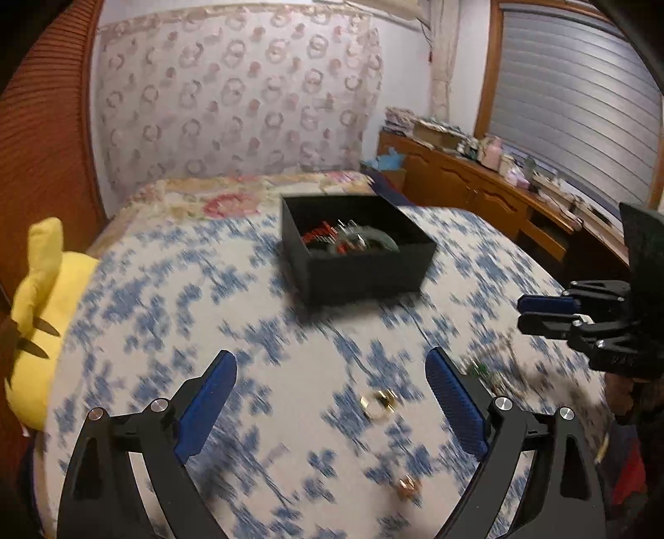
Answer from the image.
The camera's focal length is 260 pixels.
**Question:** Between pixel (x=290, y=224) and pixel (x=192, y=423), what's closest to the camera?
**Answer:** Pixel (x=192, y=423)

**Question:** What's the straight distance from pixel (x=236, y=324) over to pixel (x=290, y=224)? I need it in centimetres.
**Answer:** Around 10.4 centimetres

**Question:** Say how far pixel (x=192, y=423) is from pixel (x=217, y=149). I need it in centimetres.
**Answer:** Around 208.4 centimetres

**Question:** How far is pixel (x=239, y=481) from me, looking through this camera? I need it in centimetres.
**Answer:** Around 10.8 centimetres

**Question:** Which is further off, pixel (x=185, y=260) or pixel (x=269, y=188)?
**Answer:** Pixel (x=269, y=188)

**Question:** Determine the distance from pixel (x=269, y=188) to pixel (x=239, y=481). I need it in centimetres.
**Answer:** Around 124.7 centimetres

